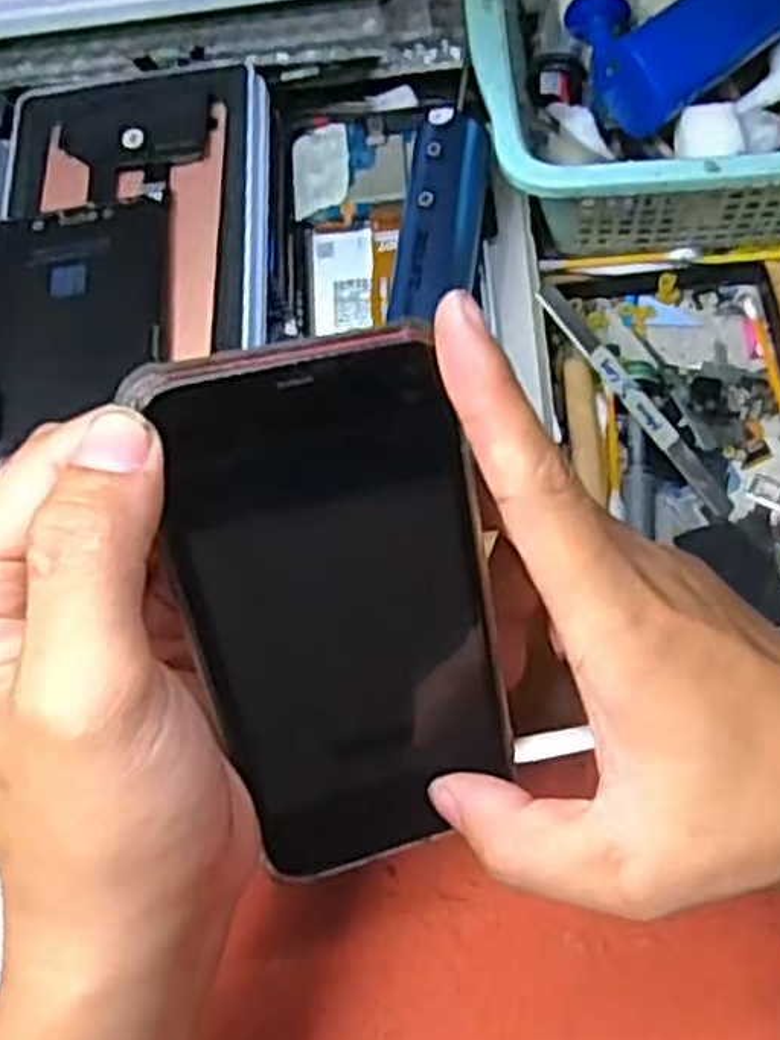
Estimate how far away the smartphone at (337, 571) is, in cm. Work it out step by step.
Opposite edges: (266, 347), (415, 845)
True size across the line of sight ≈ 13.6 cm
Size in pixels = √((415 - 266)² + (845 - 347)²) = 520 px
Focal length ≈ 980 px
Distance = focal length · true size / size in pixels = 980 · 13.6 / 520 = 25.6 cm
